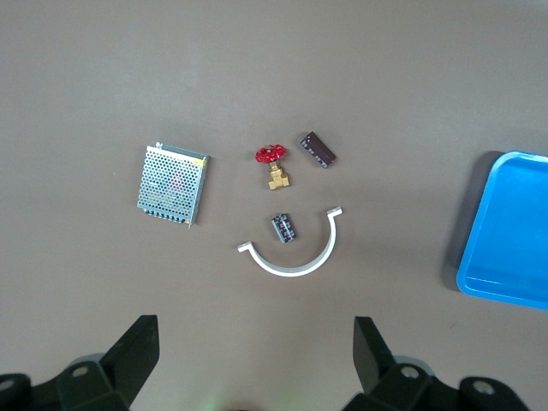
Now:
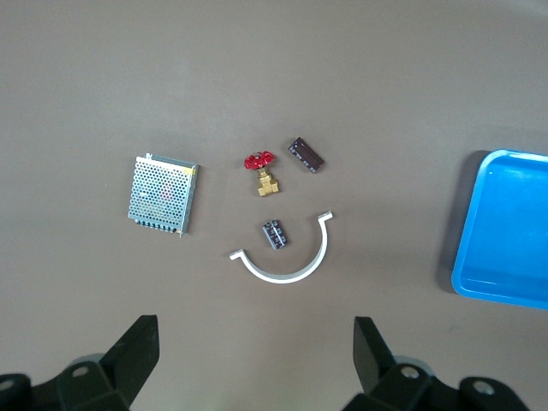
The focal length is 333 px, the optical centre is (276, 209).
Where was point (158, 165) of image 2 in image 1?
[169, 155]
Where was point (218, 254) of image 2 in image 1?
[226, 246]
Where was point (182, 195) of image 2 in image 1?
[192, 186]
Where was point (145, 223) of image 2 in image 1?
[154, 213]
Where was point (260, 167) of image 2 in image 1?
[272, 161]
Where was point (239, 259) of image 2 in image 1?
[247, 251]
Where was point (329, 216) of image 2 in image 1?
[338, 211]
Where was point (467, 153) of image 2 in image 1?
[480, 153]
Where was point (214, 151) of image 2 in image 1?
[225, 143]
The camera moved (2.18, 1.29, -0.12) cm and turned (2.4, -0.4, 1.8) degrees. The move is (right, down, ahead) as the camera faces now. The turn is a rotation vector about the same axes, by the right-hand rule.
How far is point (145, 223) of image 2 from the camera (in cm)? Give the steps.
Same point in image 1: (154, 213)
Lens distortion: small
Corrected for the turn = (154, 213) rotated by (-2.4, 0.4, -1.8) degrees = (157, 231)
Parallax in x = 157 - 145 = 12 px
Pixels from centre = 157 - 276 = -119 px
Depth = (focal length * move right - pixels from centre * move ahead) / parallax = (333 * 2.18 - (-119) * (-0.12)) / 12 = (725.94 - 14.28) / 12 = 711.66 / 12 = 59.3 cm
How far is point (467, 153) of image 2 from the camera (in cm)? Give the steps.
Same point in image 1: (480, 153)
Lens distortion: small
Corrected for the turn = (480, 153) rotated by (-2.4, 0.4, -1.8) degrees = (480, 161)
Parallax in x = 480 - 467 = 13 px
Pixels from centre = 480 - 276 = 204 px
Depth = (focal length * move right - pixels from centre * move ahead) / parallax = (333 * 2.18 - 204 * (-0.12)) / 13 = (725.94 - (-24.48)) / 13 = 750.42 / 13 = 57.7 cm
